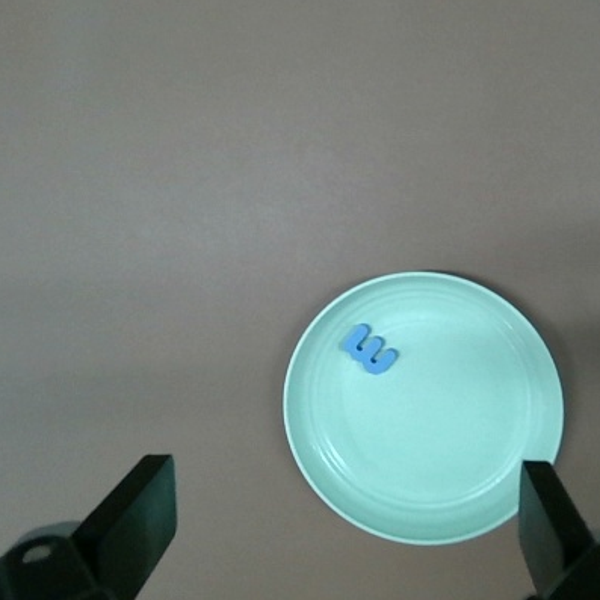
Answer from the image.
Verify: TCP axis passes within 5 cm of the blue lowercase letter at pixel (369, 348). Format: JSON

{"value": true}

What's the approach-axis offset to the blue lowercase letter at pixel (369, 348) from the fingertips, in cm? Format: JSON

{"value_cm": 27.3}

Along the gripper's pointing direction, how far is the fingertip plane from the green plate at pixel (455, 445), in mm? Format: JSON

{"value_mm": 268}

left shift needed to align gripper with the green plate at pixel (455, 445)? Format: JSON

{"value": false}

